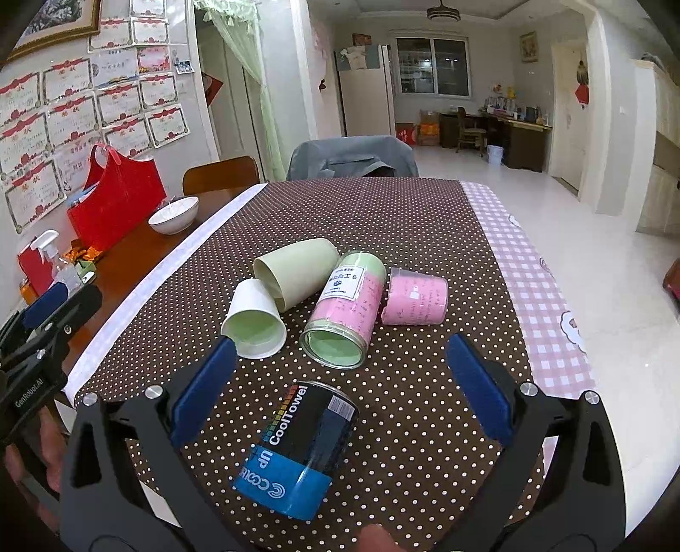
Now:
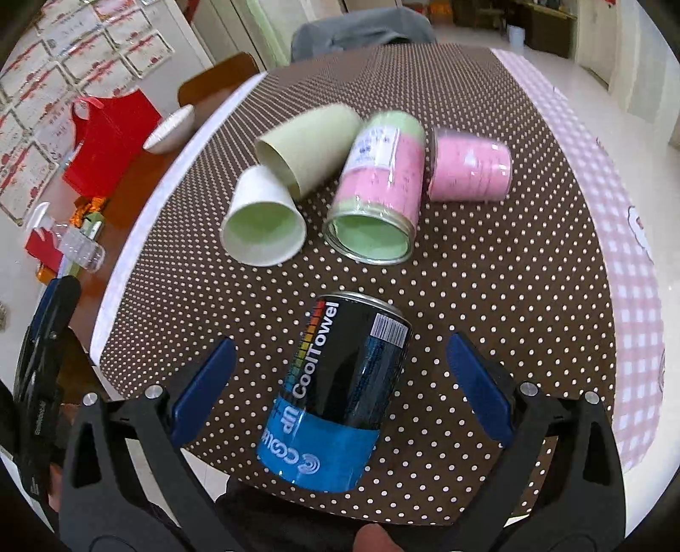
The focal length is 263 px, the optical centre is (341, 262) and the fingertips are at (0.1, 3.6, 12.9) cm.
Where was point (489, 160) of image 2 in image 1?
[430, 295]
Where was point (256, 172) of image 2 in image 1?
[251, 283]
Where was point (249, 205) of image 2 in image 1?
[244, 311]
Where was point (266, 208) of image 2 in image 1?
[257, 315]
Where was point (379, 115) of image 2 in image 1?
[353, 254]
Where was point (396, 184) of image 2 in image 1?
[356, 312]
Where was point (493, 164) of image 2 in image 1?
[432, 298]
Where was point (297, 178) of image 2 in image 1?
[283, 294]
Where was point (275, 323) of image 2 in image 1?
[253, 401]
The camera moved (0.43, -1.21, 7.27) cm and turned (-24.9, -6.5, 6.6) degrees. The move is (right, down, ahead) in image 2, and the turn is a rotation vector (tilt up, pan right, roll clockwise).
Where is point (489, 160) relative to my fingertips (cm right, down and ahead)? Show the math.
In image 1: (430, 295)
Lens distortion: too large to triangulate
Estimated depth ~ 17.4 cm
Right of the camera ~ 11.8 cm
Down from the camera ~ -8.1 cm
Offset = (right, down, depth) - fingertips = (11.8, -8.1, 17.4) - (0.1, 3.6, 12.9) = (11.7, -11.7, 4.5) cm
Would closing now pinch that exact spot? no
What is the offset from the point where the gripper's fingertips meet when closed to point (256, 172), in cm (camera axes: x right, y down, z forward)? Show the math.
In image 1: (251, 283)
Lens distortion: too large to triangulate
Estimated depth ~ 23.9 cm
Right of the camera ~ -8.4 cm
Down from the camera ~ -8.9 cm
Offset = (right, down, depth) - fingertips = (-8.4, -8.9, 23.9) - (0.1, 3.6, 12.9) = (-8.5, -12.5, 11.0) cm
Would closing now pinch that exact spot? no
